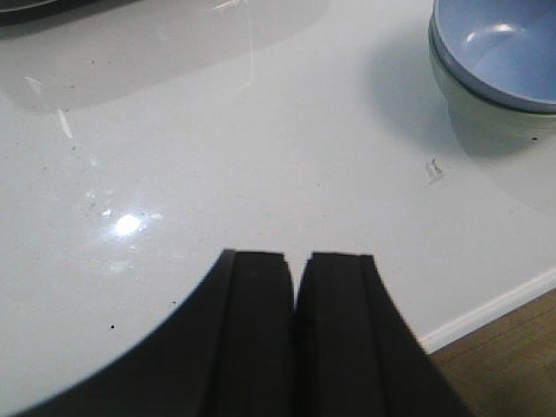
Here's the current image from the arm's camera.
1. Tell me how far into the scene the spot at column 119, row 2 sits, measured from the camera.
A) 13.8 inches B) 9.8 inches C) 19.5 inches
C)
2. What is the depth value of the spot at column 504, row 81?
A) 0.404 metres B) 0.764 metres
A)
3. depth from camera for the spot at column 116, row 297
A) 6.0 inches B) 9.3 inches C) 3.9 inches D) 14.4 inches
D)
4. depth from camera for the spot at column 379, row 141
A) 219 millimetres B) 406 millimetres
B)
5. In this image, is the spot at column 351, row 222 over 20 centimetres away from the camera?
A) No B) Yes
B)
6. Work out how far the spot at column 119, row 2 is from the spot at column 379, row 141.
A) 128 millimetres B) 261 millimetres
B)
